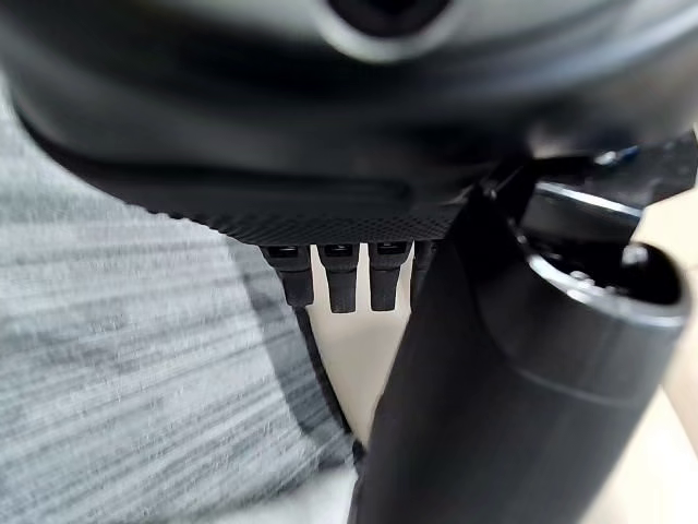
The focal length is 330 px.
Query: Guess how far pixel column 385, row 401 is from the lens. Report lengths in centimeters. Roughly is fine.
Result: 8 centimeters.
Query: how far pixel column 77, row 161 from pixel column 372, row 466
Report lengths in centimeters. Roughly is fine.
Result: 9 centimeters.
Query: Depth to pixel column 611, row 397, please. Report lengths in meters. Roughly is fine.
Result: 0.06 meters.
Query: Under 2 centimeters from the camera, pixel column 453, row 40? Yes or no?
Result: No.
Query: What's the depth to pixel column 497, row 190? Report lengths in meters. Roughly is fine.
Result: 0.06 meters.
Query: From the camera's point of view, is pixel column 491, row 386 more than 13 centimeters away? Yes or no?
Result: No.
